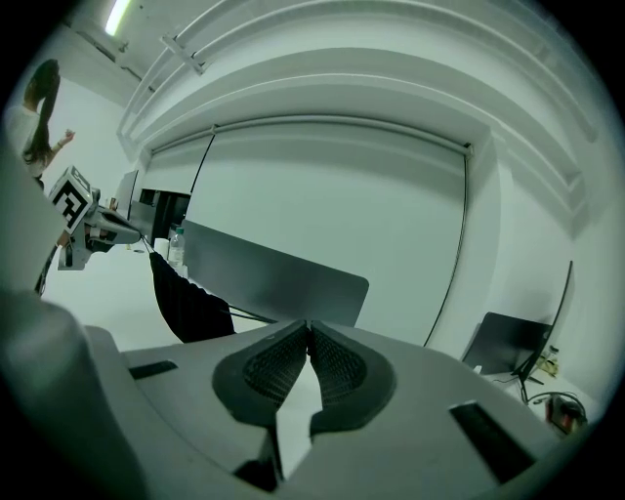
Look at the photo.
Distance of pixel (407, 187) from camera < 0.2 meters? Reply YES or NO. NO
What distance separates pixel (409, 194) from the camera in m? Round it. 0.58
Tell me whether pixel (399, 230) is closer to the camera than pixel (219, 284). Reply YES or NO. NO
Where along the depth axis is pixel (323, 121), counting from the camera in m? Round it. 0.68
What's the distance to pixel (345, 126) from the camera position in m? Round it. 0.66
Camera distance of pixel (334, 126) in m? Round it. 0.67
